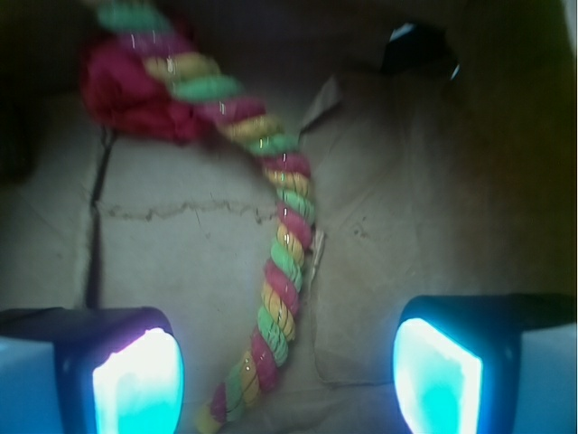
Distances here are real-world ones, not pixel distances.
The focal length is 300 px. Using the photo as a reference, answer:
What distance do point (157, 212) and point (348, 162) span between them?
0.089 metres

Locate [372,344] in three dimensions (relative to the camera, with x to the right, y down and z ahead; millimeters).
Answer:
(42, 53, 126)

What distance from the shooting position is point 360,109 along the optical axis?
137mm

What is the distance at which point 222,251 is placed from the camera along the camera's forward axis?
0.431 feet

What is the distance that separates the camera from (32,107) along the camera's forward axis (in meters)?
0.133

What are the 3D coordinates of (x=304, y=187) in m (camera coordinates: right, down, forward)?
(0.012, -0.013, 0.120)

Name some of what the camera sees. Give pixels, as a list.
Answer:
- rope (283, 271)

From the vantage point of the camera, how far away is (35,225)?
0.423ft

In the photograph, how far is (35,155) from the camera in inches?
5.20

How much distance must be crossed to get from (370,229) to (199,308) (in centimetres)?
8.3

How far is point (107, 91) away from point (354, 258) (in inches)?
4.62

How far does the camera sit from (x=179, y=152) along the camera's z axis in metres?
0.135

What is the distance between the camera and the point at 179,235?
0.432 feet

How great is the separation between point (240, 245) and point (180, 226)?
28mm

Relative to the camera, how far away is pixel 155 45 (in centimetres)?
8.5
